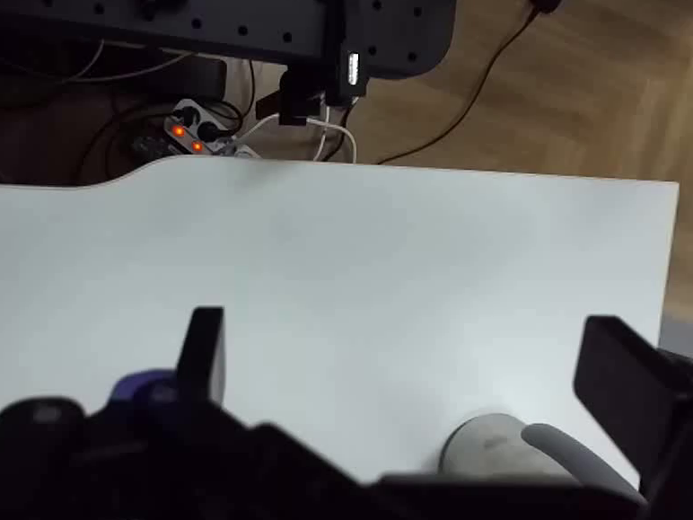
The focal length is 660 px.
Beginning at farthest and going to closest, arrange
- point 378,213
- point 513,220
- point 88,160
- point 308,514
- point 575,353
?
point 88,160 → point 575,353 → point 513,220 → point 378,213 → point 308,514

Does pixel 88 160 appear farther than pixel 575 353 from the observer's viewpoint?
Yes

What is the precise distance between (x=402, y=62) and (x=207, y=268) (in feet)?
0.761

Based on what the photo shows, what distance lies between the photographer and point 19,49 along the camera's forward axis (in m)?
1.128

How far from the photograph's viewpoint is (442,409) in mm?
620

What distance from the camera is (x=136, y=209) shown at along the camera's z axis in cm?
50.2

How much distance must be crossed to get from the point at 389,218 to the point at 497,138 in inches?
39.53

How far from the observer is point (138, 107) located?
47.78 inches

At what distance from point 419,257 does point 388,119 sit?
0.873 meters

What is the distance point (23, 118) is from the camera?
1.149 metres

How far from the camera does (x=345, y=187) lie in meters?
0.561

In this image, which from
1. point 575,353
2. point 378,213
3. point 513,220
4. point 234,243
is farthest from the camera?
point 575,353

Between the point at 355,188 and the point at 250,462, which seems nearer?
the point at 250,462

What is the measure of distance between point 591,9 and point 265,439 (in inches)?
65.33

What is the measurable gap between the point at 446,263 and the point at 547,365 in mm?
150

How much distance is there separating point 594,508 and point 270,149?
1256 mm

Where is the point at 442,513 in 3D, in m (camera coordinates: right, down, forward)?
(0.013, 0.034, 0.091)

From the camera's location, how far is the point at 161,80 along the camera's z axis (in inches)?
47.94

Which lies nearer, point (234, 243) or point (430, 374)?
point (234, 243)

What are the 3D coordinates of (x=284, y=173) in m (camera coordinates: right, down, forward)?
(-0.052, -0.071, 0.541)

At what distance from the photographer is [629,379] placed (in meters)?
0.144

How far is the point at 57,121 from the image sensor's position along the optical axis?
3.832 feet

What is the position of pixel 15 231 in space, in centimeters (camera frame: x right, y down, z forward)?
(-24.8, -2.2, 47.3)
